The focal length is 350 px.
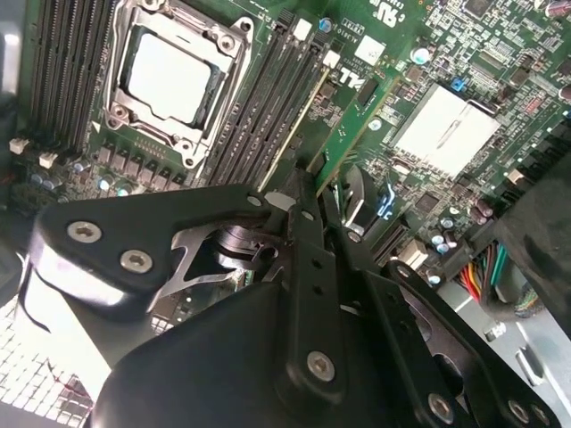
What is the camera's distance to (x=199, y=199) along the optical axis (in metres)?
0.10

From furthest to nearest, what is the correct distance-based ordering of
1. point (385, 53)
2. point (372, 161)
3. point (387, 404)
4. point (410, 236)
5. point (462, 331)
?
1. point (410, 236)
2. point (372, 161)
3. point (385, 53)
4. point (462, 331)
5. point (387, 404)

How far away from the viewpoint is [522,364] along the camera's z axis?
188mm

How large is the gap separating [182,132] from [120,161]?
2.06 inches

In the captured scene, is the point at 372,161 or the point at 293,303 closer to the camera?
the point at 293,303

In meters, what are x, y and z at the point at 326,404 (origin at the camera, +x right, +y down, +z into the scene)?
(0.007, 0.033, 0.061)

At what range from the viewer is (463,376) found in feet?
0.31

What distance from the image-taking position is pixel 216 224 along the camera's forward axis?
10.2 centimetres

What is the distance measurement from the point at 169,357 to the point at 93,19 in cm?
21.5

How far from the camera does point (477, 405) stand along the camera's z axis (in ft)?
0.28

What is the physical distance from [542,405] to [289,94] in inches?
7.16

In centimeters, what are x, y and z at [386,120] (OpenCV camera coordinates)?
(6.3, -5.5, 21.6)

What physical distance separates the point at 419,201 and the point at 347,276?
15.0cm

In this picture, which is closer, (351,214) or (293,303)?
(293,303)

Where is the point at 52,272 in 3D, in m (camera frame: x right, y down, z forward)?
(-0.046, 0.012, 0.070)

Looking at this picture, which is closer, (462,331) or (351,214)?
(462,331)

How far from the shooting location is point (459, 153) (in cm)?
20.8

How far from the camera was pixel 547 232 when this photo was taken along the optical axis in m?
0.18

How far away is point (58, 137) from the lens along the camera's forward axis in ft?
0.80

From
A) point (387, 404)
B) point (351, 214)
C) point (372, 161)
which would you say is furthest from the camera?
point (372, 161)

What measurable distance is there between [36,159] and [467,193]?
0.956 ft

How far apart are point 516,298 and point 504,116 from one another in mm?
105

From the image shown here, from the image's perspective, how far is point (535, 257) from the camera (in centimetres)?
17.9
